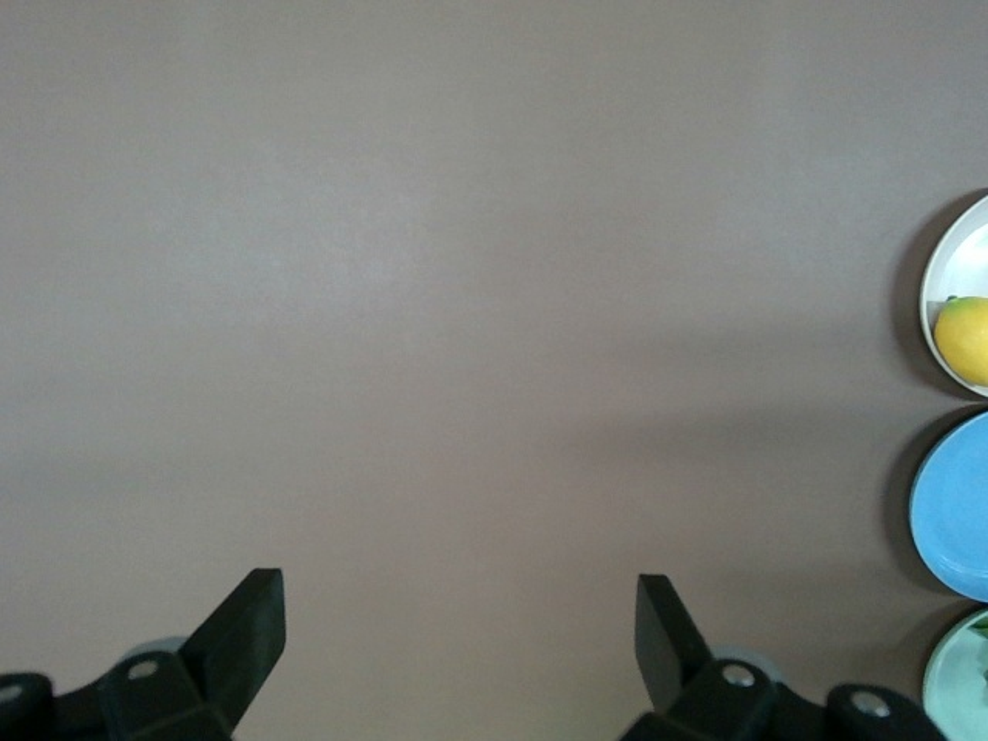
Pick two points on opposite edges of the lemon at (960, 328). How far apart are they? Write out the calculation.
Actual size ≈ 7.2 cm
Edge pixels: (960, 297), (960, 377)
Size in pixels = 377 − 297 = 80 px
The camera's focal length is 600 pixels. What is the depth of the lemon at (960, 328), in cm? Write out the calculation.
Distance = focal length × actual size / size in pixels = 600 × 7.2 / 80 = 54.0 cm
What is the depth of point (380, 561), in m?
0.59
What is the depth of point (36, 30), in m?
0.53
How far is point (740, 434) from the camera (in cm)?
56.7
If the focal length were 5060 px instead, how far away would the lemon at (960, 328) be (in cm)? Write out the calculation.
Distance = focal length × actual size / size in pixels = 5060 × 7.2 / 80 = 455.4 cm
